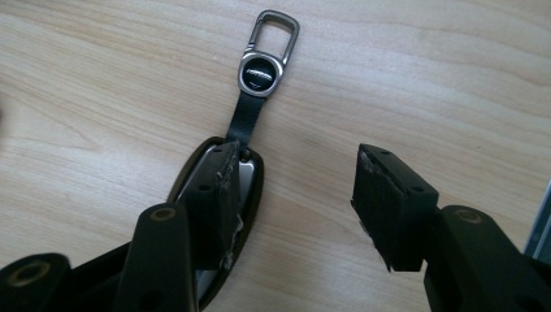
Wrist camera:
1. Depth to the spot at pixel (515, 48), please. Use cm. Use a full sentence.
Measured from the camera, the spot at pixel (515, 48) is 14.3 centimeters away.
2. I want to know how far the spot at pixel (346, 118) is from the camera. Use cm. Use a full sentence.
The estimated depth of the spot at pixel (346, 118) from the camera is 14.4 centimeters.
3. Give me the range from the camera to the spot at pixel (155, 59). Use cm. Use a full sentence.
The spot at pixel (155, 59) lies at roughly 14.1 centimeters from the camera.
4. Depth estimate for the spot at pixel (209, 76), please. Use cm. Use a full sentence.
From where the picture was taken, the spot at pixel (209, 76) is about 14.2 centimeters away.
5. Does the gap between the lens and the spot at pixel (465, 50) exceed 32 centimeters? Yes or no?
no
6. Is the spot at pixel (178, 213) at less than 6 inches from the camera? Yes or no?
yes
